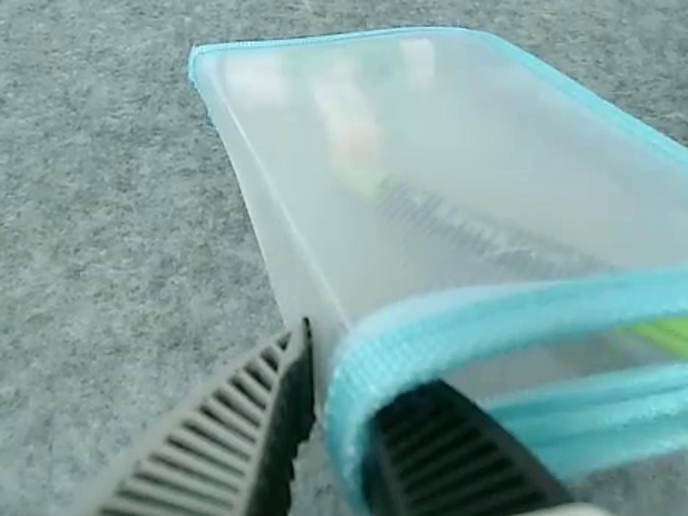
Q1. Estimate depth: the point at column 335, row 194. Report lengths in inches. Round it.
A1. Approx. 8 inches.

Q2. What distance separates the point at column 395, row 168 from the pouch seen at column 487, row 183 in inches? Round it.
A2. Approx. 1 inch.

Q3. What's the z-distance of the point at column 6, row 448 from the camera in inches? Round it.
A3. Approx. 8 inches.

Q4. What distance separates the point at column 309, row 509 from the point at column 129, row 8 in inches? Round it.
A4. Approx. 9 inches.

Q5. Less than 4 inches from the camera: is that where the pouch seen at column 487, row 183 is? True or false?
A5. False.

